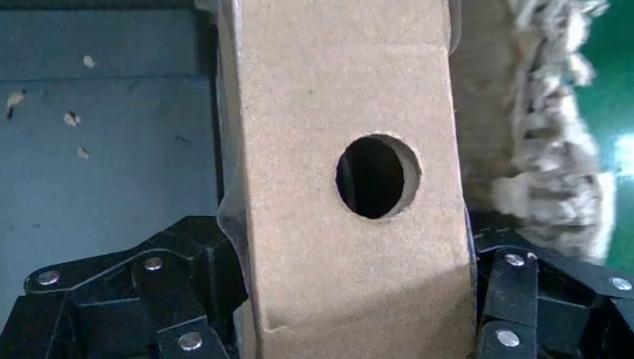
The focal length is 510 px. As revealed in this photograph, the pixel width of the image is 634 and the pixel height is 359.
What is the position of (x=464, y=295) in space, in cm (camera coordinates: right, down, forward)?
(3.4, 2.6, 11.6)

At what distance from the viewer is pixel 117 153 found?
329 millimetres

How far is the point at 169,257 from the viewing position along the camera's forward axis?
0.376 feet

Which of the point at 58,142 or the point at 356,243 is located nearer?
the point at 356,243

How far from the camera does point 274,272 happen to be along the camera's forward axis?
10.7 cm

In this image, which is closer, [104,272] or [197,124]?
[104,272]

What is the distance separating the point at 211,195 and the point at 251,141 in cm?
24.7

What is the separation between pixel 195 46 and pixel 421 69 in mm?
231

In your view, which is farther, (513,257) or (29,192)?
(29,192)

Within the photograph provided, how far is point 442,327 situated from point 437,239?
0.020 meters

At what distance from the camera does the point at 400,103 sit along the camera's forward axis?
114 millimetres

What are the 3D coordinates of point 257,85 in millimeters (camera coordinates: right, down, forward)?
(-13, -20, 107)

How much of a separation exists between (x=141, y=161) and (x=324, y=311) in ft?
0.836

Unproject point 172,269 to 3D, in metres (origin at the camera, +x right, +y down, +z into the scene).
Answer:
(-0.031, 0.019, 0.109)

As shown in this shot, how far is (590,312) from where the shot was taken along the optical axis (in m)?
0.107

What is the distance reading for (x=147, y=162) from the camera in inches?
13.13

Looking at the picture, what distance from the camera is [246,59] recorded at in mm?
107

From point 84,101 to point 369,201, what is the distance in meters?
0.261

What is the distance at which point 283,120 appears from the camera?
0.108 meters

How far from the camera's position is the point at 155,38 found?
1.005ft

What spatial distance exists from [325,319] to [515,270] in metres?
0.043
